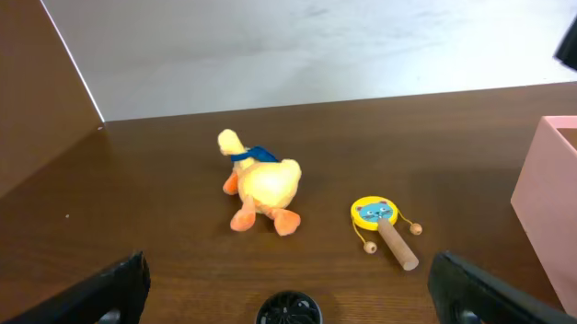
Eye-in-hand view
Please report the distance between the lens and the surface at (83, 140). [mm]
640 millimeters.
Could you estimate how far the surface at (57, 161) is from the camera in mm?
573 millimeters.
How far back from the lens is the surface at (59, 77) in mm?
608 millimeters.
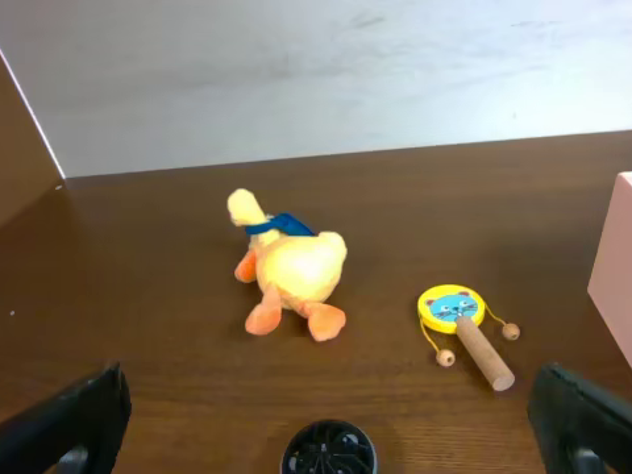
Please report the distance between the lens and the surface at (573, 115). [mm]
550 millimeters.
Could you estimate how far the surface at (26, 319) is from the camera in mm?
419 millimeters.
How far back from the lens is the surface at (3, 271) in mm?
501 millimeters.
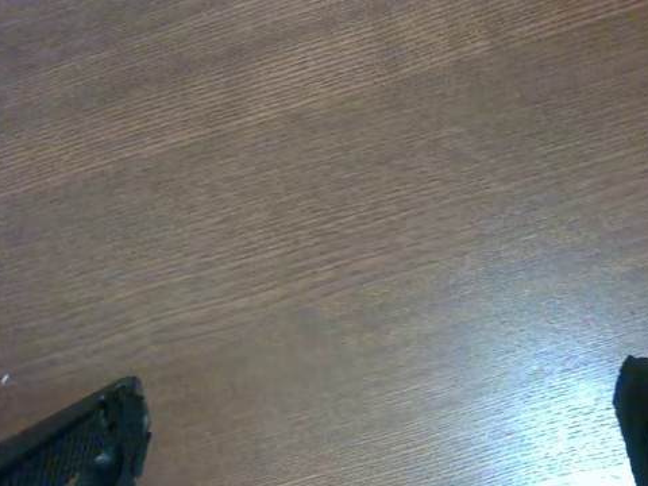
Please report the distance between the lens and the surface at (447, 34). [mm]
237 millimeters.
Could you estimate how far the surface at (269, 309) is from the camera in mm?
251 millimeters.
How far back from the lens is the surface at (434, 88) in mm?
239 millimeters.
